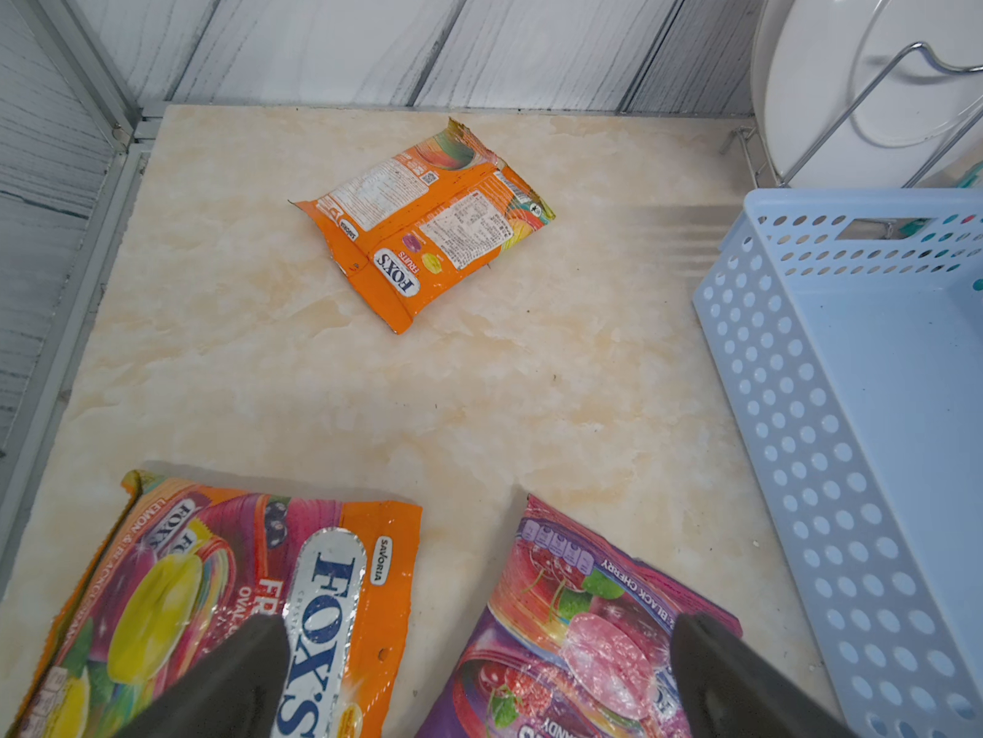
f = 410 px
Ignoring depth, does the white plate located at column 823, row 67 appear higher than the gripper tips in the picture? yes
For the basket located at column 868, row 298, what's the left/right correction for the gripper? right by 12.8 inches
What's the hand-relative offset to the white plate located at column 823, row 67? right by 9.2 inches, up by 5.6 inches and forward by 10.6 inches
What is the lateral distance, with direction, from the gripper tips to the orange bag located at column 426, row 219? left by 1.2 inches
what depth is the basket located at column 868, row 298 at approximately 13.1 inches
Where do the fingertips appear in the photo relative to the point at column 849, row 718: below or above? above
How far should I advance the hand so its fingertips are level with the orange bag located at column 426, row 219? approximately 10.5 inches
